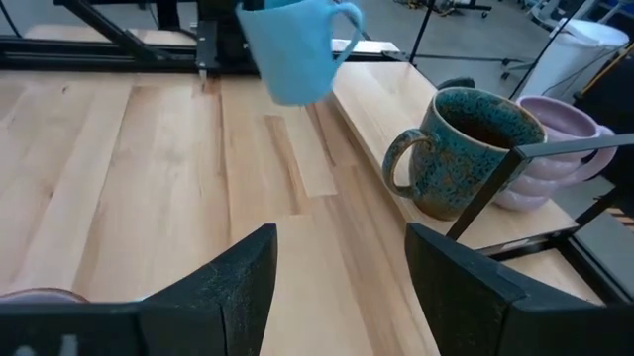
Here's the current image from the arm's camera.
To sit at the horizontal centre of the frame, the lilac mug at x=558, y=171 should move left.
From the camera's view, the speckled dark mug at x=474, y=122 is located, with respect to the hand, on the right.
